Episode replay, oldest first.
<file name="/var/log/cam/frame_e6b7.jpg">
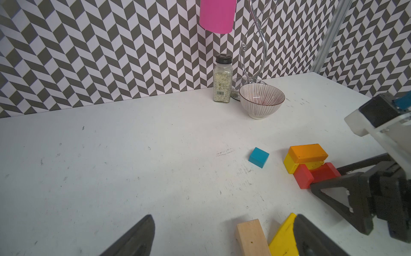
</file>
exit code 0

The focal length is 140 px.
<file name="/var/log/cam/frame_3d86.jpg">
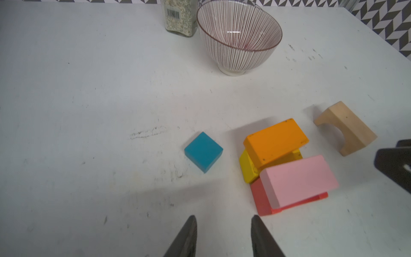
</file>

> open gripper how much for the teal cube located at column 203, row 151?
0.032 m
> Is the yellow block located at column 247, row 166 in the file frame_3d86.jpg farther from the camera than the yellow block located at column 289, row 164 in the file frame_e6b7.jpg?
no
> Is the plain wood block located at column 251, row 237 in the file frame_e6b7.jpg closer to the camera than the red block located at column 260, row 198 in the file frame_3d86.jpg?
no
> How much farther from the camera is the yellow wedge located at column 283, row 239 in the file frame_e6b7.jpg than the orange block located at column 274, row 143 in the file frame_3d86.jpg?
0.048 m
